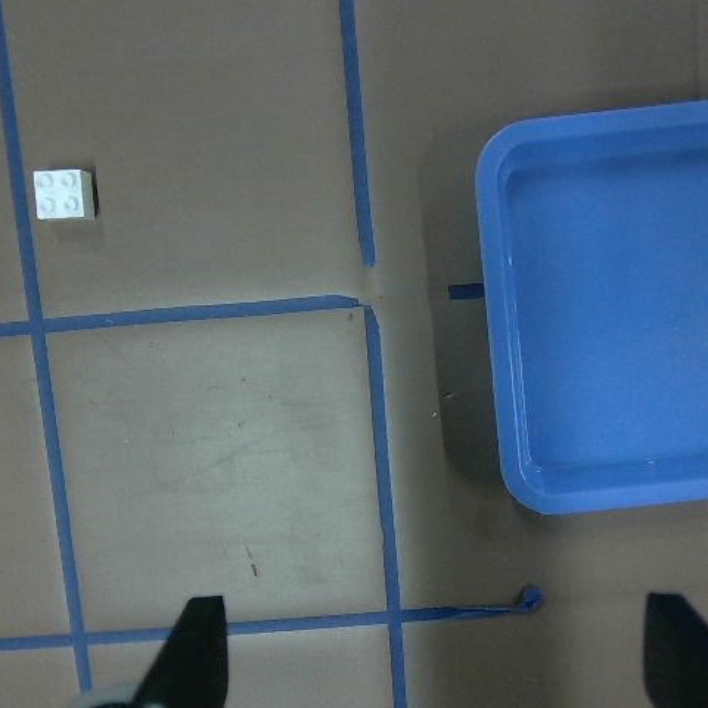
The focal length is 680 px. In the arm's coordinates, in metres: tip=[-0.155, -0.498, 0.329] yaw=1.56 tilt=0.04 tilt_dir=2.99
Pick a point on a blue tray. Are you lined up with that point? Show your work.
Blue tray: at (668, 244)
Going straight down, the gripper lands at: (404, 400)
Gap right in the picture ≈ 0.191 m
Gap up in the picture ≈ 0.110 m
Picture right, in the arm's axes = (cos(yaw), sin(yaw)) = (cos(1.56), sin(1.56)) = (0.011, 1.000)
Picture up, in the arm's axes = (-sin(yaw), cos(yaw)) = (-1.000, 0.011)
Move = gap right * picture right + gap up * picture up = 0.191 * (0.011, 1.000) + 0.110 * (-1.000, 0.011) = (-0.108, 0.192) m
Goal = tip + move = (-0.155, -0.498) + (-0.108, 0.192) = (-0.263, -0.306) m
Distance to move = sqrt((-0.108)^2 + 0.192^2) = 0.220 m
Lined up (within 0.02 m)? 0.220 >= 0.02, so no
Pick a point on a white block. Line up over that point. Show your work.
White block: at (62, 191)
Going straight down, the gripper lands at: (404, 400)
Gap right in the picture ≈ -0.233 m
Gap up in the picture ≈ 0.153 m
Picture right, in the arm's axes = (cos(yaw), sin(yaw)) = (cos(1.56), sin(1.56)) = (0.011, 1.000)
Picture up, in the arm's axes = (-sin(yaw), cos(yaw)) = (-1.000, 0.011)
Move = gap right * picture right + gap up * picture up = -0.233 * (0.011, 1.000) + 0.153 * (-1.000, 0.011) = (-0.156, -0.231) m
Goal = tip + move = (-0.155, -0.498) + (-0.156, -0.231) = (-0.311, -0.729) m
Distance to move = sqrt((-0.156)^2 + (-0.231)^2) = 0.279 m
Lined up before the move (within 0.02 m)? 0.279 >= 0.02, so no
